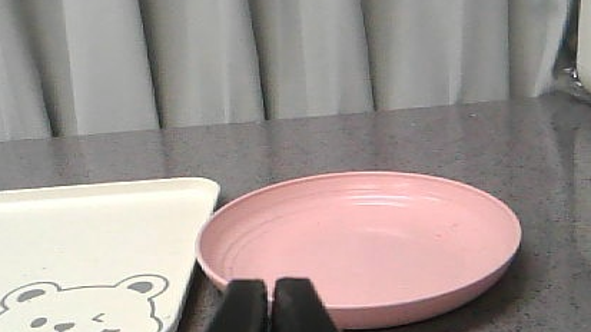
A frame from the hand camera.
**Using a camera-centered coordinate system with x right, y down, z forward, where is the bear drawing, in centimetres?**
-13.2, 9.9, 41.5

